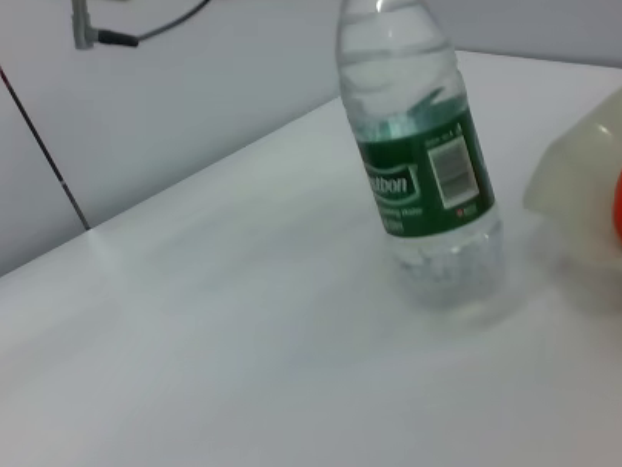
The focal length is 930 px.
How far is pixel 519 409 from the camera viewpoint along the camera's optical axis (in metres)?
0.424

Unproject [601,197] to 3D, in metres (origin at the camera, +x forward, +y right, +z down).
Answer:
(0.502, 0.155, -0.019)

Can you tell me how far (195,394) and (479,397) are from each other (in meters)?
0.180

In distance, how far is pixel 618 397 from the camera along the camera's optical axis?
1.334ft

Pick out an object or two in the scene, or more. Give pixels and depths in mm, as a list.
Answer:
- bottle (421, 148): 454 mm

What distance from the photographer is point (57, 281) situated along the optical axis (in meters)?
0.797

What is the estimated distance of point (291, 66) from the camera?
3.097 feet

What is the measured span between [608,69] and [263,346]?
375mm

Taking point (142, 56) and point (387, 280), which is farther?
point (142, 56)

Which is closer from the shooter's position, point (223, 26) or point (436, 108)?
point (436, 108)

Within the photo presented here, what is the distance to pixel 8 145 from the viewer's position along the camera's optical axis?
0.859 metres

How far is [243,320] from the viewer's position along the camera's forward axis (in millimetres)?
607

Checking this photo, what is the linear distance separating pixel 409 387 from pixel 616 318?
106 millimetres

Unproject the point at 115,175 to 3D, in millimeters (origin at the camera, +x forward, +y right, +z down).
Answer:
(907, -191, -57)

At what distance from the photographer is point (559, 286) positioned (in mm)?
499

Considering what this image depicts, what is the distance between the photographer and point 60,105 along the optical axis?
2.851 ft

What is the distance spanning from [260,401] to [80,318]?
25.0cm

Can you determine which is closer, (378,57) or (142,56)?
(378,57)
